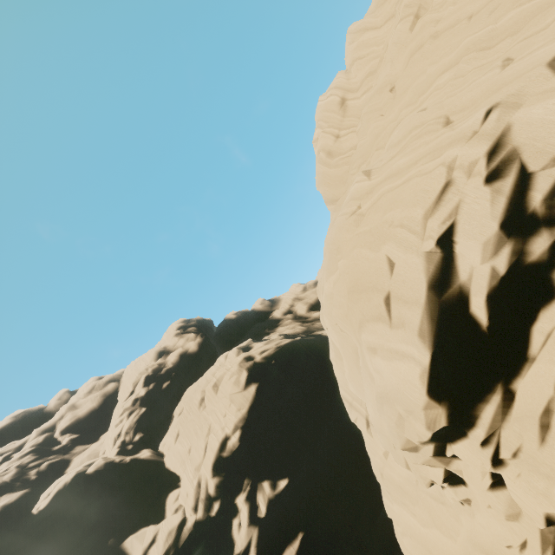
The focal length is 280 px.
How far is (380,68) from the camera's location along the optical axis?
20094 mm

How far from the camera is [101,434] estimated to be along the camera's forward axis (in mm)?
64375

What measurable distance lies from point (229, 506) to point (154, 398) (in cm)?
2956

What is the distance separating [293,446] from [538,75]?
47306 millimetres

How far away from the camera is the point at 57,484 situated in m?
48.1

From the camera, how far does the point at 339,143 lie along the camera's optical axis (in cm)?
2228

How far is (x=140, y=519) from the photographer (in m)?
44.7

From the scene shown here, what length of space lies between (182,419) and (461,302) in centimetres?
5599

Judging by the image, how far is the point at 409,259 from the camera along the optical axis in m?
9.58

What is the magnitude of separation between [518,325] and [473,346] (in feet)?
4.72

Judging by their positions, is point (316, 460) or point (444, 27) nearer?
point (444, 27)

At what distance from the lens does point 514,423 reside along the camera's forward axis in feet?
28.4

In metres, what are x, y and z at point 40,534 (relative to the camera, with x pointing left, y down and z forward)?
(37.29, 40.42, 43.62)

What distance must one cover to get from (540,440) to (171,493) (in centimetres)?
5235

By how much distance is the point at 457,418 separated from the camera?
30.8 ft

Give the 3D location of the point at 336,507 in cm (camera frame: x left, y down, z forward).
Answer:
(-817, 3215, 3875)

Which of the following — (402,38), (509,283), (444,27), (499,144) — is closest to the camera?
(499,144)

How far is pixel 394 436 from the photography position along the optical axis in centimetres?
1116

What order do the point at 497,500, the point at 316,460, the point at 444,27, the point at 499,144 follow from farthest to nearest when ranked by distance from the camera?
the point at 316,460 > the point at 444,27 > the point at 497,500 > the point at 499,144

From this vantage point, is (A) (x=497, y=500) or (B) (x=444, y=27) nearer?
(A) (x=497, y=500)

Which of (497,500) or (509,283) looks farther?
(497,500)

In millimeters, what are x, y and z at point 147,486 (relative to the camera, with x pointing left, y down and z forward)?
(22381, 36154, 47906)

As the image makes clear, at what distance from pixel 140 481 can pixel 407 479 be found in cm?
5116
